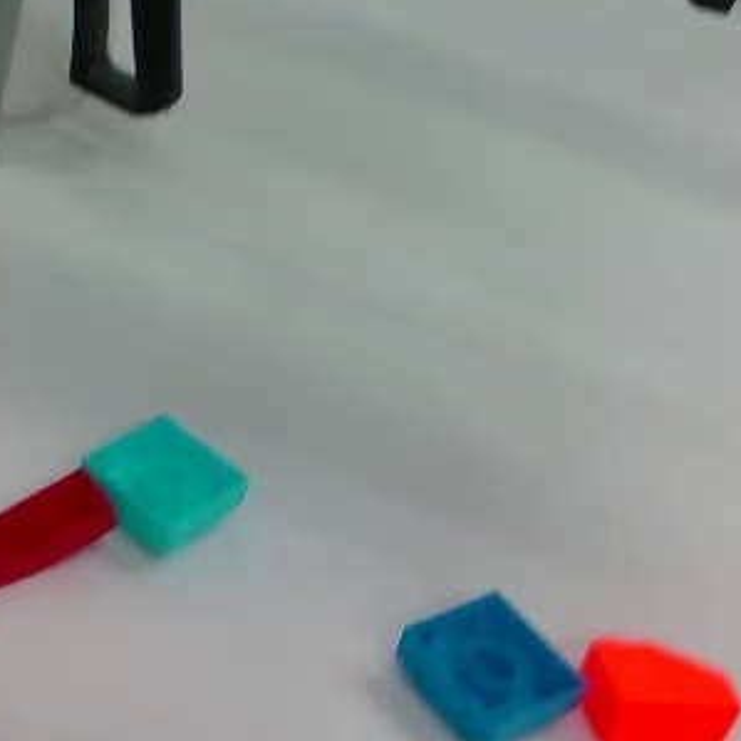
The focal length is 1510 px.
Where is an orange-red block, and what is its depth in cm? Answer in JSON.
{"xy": [650, 697], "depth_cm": 35.0}
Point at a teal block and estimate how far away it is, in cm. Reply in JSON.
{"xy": [172, 486], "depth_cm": 38.1}
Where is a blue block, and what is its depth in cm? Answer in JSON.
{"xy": [482, 665], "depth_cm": 35.5}
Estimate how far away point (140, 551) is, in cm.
37.6
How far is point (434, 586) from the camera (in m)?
0.39
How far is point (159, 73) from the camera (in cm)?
51.4
